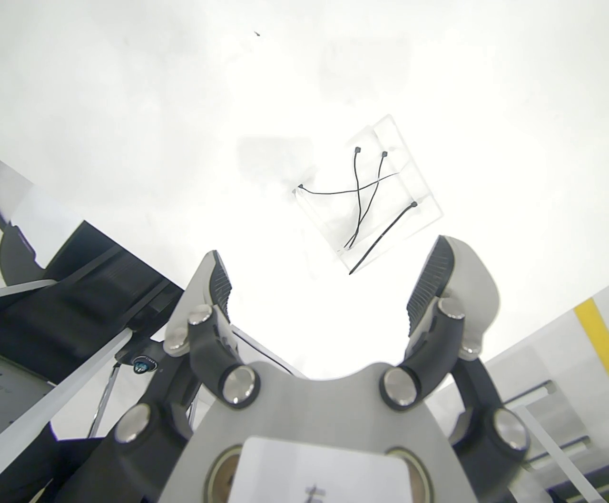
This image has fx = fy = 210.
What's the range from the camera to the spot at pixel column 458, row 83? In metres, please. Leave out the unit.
0.179
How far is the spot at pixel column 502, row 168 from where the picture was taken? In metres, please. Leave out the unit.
0.204
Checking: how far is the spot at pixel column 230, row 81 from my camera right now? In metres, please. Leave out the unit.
0.173
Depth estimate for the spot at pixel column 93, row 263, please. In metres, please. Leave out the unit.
0.527
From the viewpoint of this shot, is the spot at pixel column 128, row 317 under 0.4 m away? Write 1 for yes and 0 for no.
0
